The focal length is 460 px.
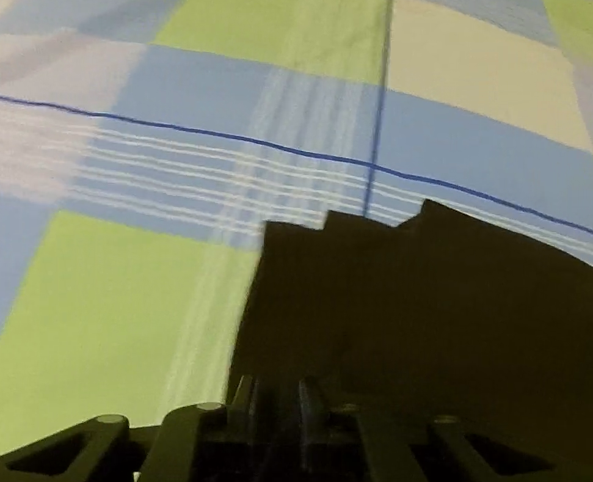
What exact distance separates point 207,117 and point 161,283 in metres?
0.10

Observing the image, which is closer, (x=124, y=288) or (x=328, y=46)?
(x=124, y=288)

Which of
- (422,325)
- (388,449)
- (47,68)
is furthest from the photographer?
(47,68)

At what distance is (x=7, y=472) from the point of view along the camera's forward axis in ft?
0.20

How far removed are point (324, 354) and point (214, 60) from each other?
0.643 feet

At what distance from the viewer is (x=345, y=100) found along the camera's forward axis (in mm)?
260

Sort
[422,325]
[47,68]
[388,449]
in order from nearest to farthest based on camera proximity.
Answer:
[388,449] → [422,325] → [47,68]

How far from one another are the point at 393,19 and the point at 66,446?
0.33 metres

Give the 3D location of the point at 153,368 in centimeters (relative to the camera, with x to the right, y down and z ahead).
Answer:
(-6.1, 5.3, 17.8)

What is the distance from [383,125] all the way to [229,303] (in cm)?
13.8

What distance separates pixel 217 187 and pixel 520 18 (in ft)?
1.06

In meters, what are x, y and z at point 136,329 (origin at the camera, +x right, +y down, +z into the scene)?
(-0.070, 0.038, 0.186)

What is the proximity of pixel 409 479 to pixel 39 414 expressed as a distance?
16.4 centimetres

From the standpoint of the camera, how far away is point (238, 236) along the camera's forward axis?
21.2cm

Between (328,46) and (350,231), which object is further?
(328,46)

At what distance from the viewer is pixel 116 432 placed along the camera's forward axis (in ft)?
0.27

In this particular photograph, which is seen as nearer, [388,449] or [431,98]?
[388,449]

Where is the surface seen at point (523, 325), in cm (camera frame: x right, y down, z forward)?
(10.6, 3.8, 18.9)

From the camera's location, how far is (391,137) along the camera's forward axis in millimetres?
251

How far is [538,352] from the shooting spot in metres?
0.18

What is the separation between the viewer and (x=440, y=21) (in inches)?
12.33

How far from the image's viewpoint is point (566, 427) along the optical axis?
0.549 feet

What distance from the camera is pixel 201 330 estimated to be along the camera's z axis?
18.8cm
